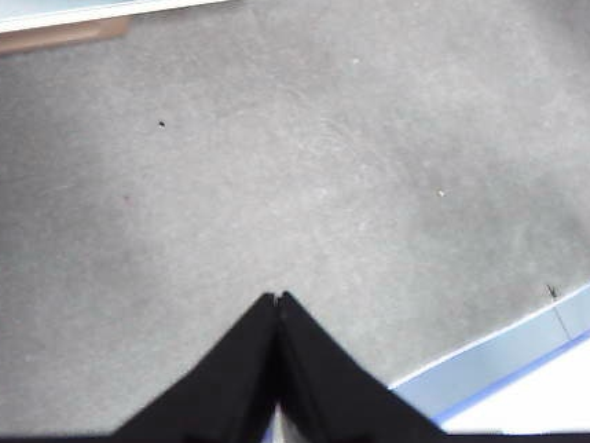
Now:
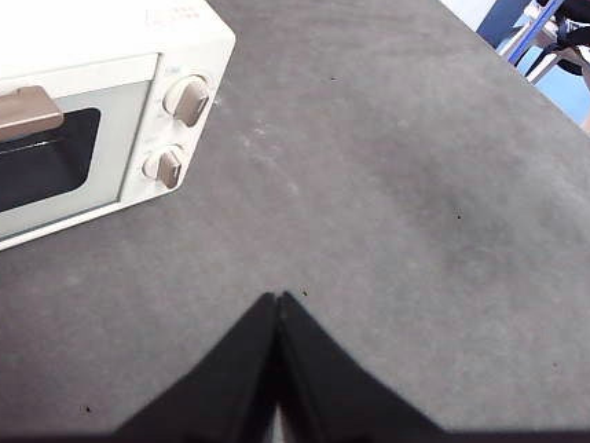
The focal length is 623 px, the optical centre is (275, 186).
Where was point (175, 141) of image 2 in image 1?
out of view
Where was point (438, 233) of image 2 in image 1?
out of view
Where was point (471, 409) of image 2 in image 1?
[556, 151]
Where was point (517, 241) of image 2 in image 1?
out of view
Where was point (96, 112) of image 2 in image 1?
out of view
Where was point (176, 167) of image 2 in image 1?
out of view
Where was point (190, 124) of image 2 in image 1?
out of view
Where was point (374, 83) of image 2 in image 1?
out of view
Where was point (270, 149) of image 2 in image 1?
out of view
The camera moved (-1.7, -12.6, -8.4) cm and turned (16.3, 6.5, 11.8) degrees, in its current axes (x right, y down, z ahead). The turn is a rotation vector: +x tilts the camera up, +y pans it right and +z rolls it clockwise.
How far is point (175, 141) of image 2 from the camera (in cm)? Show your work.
In image 1: out of view, so can't triangulate
Depth ≈ 49.5 cm
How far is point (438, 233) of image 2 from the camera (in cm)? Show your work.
In image 1: out of view, so can't triangulate
Depth ≈ 68.6 cm
